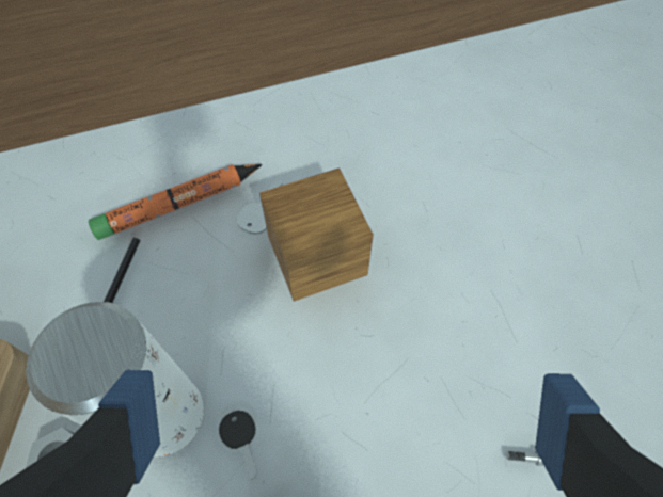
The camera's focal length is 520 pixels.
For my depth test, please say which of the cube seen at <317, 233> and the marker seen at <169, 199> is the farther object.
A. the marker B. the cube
A. the marker
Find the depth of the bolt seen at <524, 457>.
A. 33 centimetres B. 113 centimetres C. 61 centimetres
A. 33 centimetres
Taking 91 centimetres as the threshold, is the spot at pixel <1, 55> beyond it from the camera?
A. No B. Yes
B. Yes
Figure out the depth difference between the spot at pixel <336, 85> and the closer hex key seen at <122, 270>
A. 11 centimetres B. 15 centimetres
A. 11 centimetres
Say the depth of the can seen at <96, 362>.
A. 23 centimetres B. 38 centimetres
A. 23 centimetres
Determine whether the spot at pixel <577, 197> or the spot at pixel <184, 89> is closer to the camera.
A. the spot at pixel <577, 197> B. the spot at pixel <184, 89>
A. the spot at pixel <577, 197>
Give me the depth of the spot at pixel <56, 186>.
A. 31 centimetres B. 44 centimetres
B. 44 centimetres
